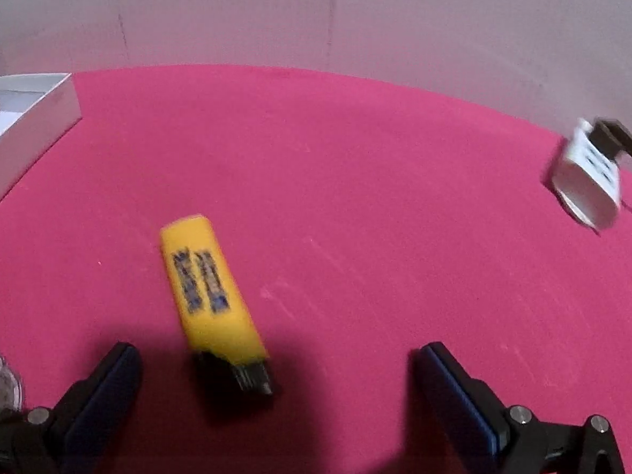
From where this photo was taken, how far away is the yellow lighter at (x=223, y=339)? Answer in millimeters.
103 mm
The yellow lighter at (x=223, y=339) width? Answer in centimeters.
2.3 cm
